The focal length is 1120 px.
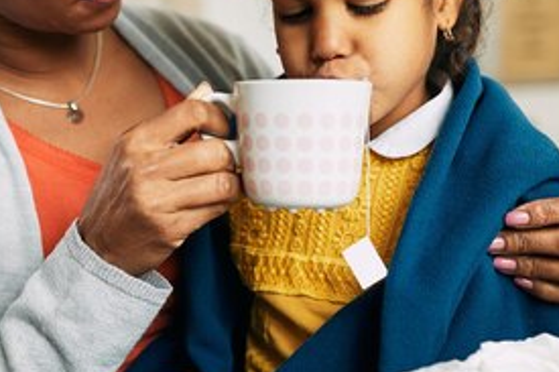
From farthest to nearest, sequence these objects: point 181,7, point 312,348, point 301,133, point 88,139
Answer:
point 181,7 → point 88,139 → point 312,348 → point 301,133

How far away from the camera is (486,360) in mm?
815

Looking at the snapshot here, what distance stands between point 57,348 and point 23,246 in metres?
0.25

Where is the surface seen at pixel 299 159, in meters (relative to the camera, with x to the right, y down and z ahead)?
(0.02, -0.02, 0.90)

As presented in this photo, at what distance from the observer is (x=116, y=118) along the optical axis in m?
1.39

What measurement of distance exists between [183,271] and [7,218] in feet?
0.69

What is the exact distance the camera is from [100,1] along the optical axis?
3.96 ft

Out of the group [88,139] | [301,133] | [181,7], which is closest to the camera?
[301,133]

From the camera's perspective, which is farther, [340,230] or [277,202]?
[340,230]

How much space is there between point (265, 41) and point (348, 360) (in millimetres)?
3001

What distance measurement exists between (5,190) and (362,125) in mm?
459

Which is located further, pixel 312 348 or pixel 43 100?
pixel 43 100

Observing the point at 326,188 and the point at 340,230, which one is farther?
the point at 340,230

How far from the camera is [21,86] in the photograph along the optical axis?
4.42 ft

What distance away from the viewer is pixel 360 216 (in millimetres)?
1227

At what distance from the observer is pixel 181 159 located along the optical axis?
96 centimetres

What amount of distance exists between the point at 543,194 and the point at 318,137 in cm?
32

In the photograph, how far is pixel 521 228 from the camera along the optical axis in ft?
3.52

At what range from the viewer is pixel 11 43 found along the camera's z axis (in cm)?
133

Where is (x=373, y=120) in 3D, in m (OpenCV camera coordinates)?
(0.10, -0.07, 1.25)

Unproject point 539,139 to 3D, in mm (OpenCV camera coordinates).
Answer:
(259, -48, 1146)

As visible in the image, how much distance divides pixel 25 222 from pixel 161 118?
30cm

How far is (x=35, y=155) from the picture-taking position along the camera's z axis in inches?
50.3
